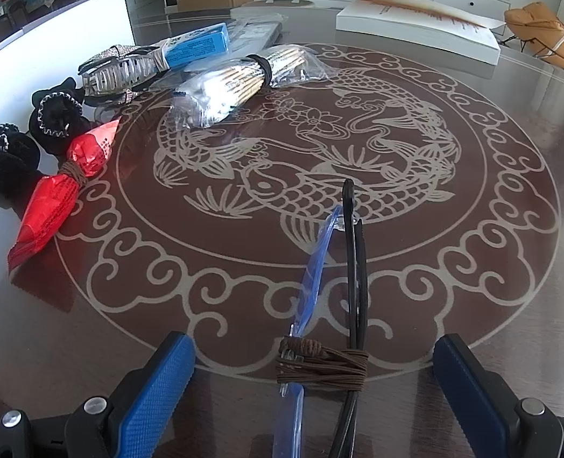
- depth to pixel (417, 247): 14 cm
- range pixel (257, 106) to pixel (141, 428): 22 cm
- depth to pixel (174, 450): 10 cm
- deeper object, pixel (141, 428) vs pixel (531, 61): pixel (531, 61)
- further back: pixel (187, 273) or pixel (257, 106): pixel (257, 106)
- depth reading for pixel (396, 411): 10 cm
